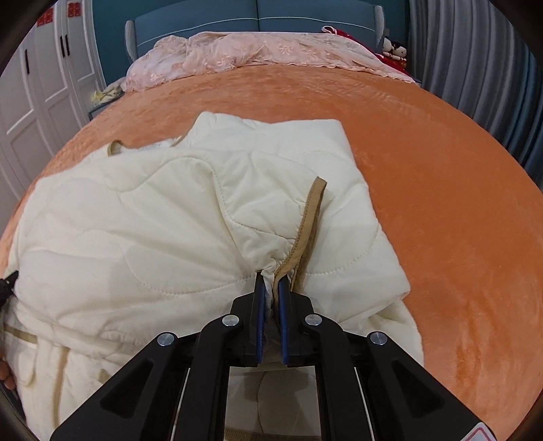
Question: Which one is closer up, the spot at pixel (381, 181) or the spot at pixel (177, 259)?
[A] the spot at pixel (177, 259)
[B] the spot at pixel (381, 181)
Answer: [A] the spot at pixel (177, 259)

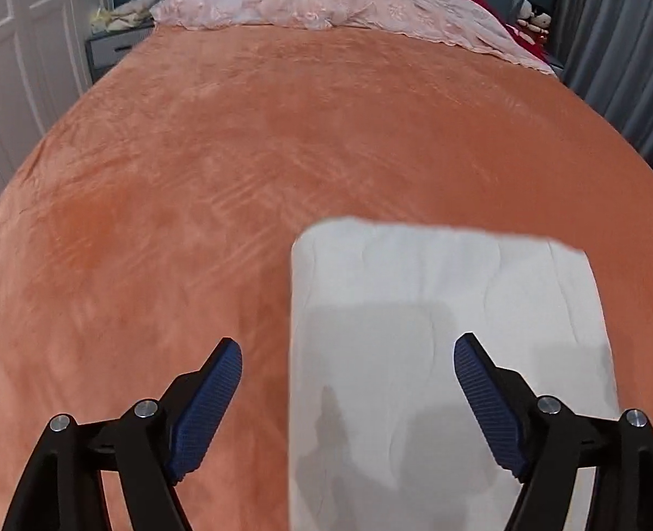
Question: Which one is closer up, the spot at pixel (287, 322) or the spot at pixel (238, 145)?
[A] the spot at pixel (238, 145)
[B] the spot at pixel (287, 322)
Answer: [B] the spot at pixel (287, 322)

